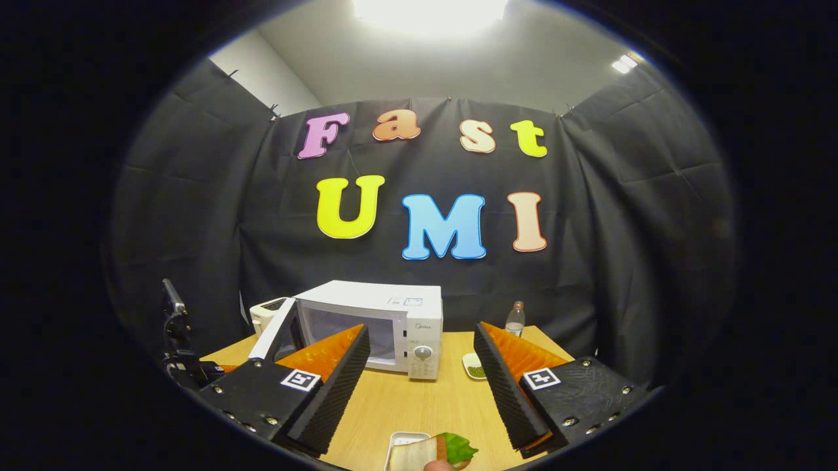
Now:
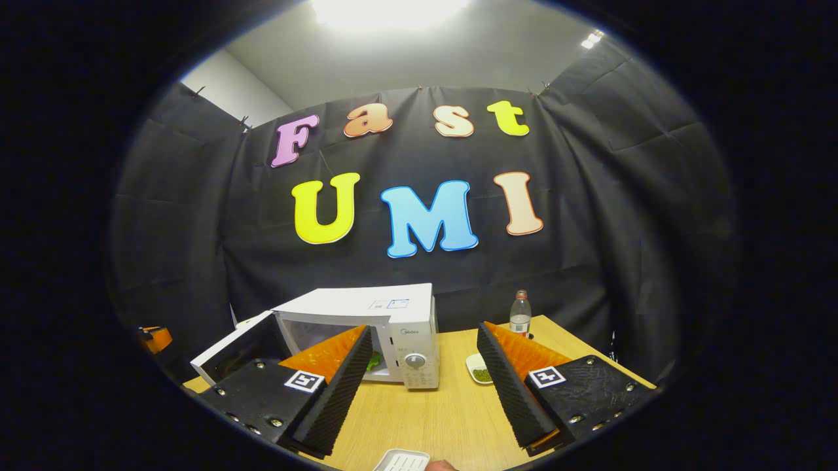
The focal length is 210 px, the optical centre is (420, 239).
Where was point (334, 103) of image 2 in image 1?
[365, 103]
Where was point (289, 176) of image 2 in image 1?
[315, 170]
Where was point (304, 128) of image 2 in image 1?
[333, 125]
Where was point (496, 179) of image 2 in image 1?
[510, 197]
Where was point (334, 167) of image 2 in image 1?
[361, 168]
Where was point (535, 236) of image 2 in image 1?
[538, 254]
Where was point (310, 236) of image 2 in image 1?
[331, 230]
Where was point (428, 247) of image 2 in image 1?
[440, 253]
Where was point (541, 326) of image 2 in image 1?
[532, 335]
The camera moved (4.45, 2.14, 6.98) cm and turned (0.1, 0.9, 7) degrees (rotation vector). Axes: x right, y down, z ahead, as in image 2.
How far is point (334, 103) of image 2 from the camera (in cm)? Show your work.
Match in image 1: (365, 103)
Lens distortion: too large to triangulate
Estimated depth ~ 82.9 cm
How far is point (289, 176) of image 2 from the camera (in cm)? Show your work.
Match in image 1: (315, 170)
Lens distortion: too large to triangulate
Estimated depth ~ 78.8 cm
